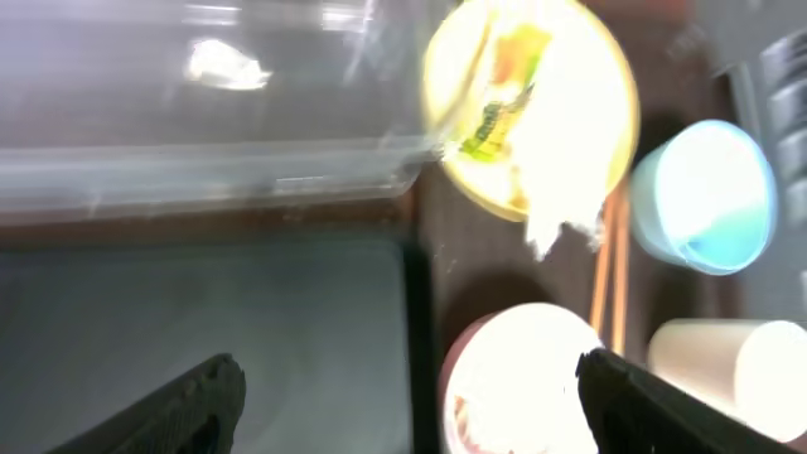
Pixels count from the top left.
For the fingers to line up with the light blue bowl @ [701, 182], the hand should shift 27 cm right.
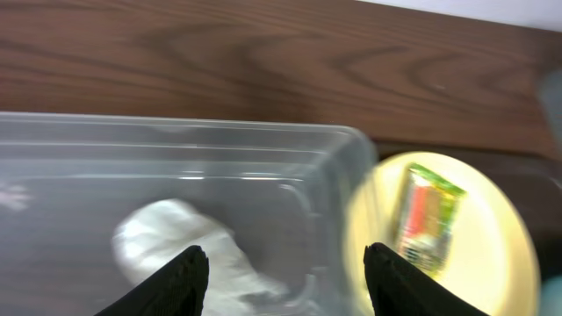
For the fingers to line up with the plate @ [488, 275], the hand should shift 20 cm right.
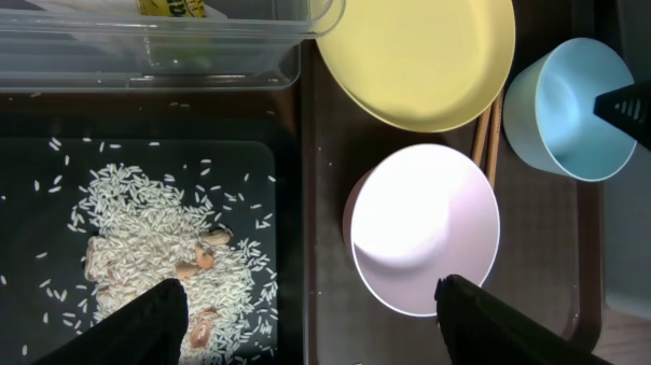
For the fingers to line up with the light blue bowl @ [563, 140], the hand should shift 24 cm right.
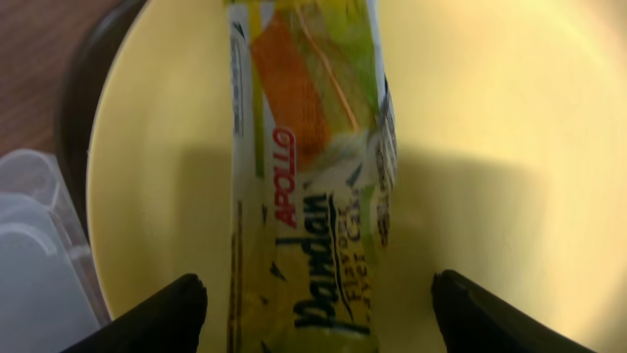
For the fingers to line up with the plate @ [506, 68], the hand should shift 6 cm right.
